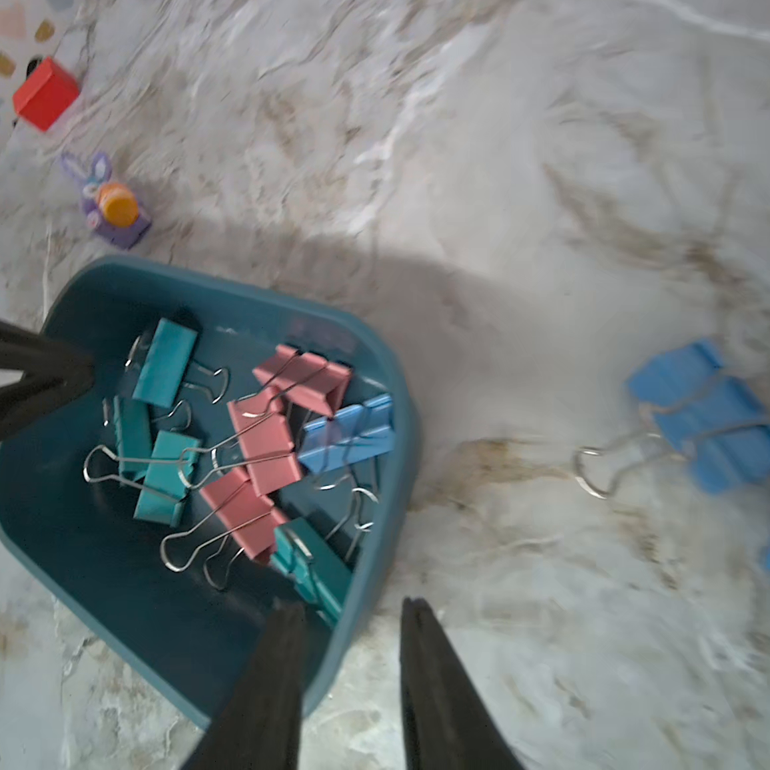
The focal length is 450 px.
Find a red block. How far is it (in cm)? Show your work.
Position in the image: (44, 94)
Edge pixels: (24, 120), (67, 70)
Size in the image = sqrt((67 - 24)^2 + (120 - 70)^2) = 66 px
Actual size: about 6.4 cm
Distance = focal length * actual size / size in the image = 450 * 6.4 / 66 = 43.6 cm
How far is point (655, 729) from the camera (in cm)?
16.8
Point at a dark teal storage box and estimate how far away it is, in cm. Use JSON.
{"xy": [109, 580], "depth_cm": 24.4}
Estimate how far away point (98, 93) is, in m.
0.442
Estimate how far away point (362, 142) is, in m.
0.291
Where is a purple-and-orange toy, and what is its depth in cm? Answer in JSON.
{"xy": [112, 206], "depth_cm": 33.0}
